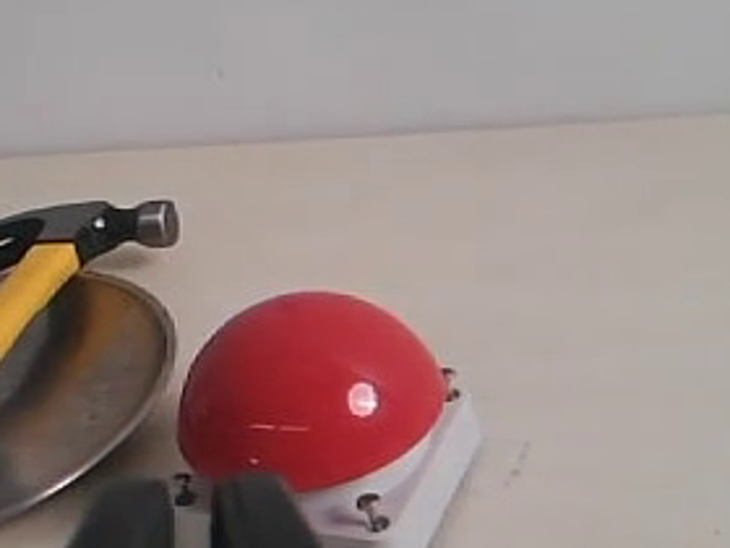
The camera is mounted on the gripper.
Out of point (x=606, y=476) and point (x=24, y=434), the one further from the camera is point (x=24, y=434).
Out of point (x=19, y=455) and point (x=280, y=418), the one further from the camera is point (x=19, y=455).
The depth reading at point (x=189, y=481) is 447 millimeters.
